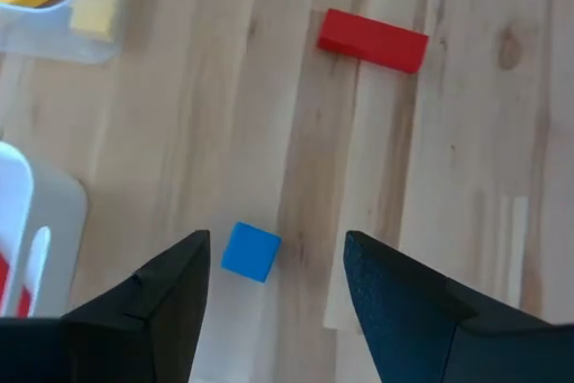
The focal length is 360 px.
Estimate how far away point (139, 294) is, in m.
0.07
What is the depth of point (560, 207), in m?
0.26
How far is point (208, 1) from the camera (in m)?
0.28
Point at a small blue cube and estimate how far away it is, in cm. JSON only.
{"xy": [249, 256], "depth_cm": 22.8}
